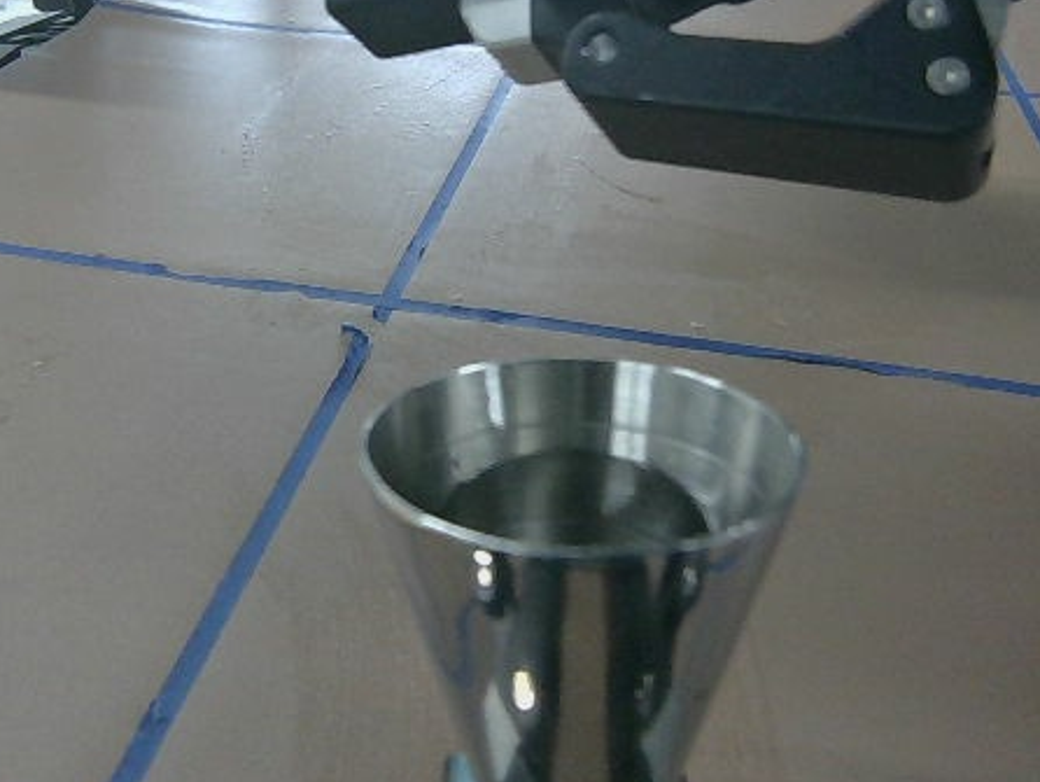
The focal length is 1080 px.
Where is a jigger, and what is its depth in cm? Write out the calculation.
Pixel: (570, 568)
Edges: (402, 574), (761, 574)
Size in the image = 761 - 402 = 359 px
Real size ≈ 6.0 cm
Distance from the camera = focal length · real size / size in the image = 1080 · 6.0 / 359 = 18.1 cm
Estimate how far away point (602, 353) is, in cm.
54.8
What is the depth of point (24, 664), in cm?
38.3
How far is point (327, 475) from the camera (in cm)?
46.9
